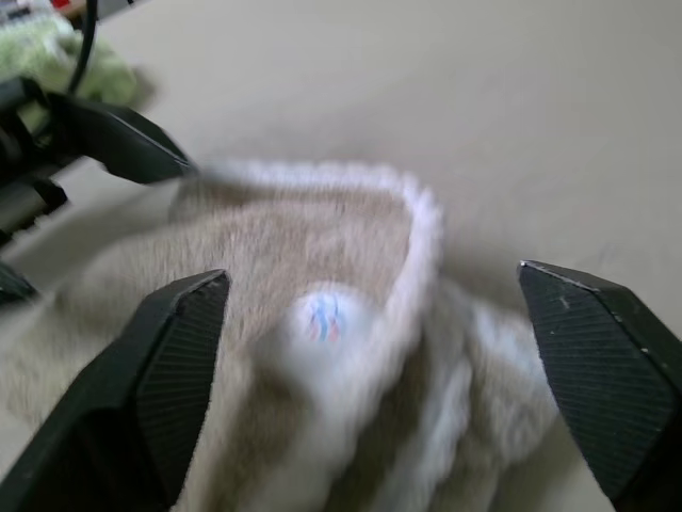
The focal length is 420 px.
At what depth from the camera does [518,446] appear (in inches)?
4.26

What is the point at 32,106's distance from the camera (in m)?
0.160

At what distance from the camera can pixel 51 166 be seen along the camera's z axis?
17.2cm

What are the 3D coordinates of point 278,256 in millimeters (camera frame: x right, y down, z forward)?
(-18, 0, 136)

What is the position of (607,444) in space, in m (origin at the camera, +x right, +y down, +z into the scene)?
(0.046, 0.032, 0.069)

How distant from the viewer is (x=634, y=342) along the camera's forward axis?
64mm

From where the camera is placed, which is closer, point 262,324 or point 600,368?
point 600,368

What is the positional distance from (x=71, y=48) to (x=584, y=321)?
0.408 m

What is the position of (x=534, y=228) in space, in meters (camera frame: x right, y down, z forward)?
(0.081, -0.011, 0.169)

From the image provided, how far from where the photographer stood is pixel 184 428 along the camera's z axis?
0.239ft

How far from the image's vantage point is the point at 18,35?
0.345 m

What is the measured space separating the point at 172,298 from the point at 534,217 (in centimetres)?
15.2

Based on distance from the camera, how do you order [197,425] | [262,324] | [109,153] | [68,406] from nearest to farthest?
1. [68,406]
2. [197,425]
3. [262,324]
4. [109,153]

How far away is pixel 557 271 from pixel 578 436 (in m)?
0.033

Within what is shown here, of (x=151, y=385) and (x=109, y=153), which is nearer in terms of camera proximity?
(x=151, y=385)

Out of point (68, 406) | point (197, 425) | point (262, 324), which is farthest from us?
point (262, 324)

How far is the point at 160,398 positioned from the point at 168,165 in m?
0.103

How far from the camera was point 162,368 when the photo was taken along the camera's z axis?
0.065 metres

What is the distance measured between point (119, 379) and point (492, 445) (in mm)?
92

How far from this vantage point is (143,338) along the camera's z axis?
6.6cm

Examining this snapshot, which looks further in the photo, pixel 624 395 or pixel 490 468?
pixel 490 468

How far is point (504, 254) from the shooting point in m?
0.158
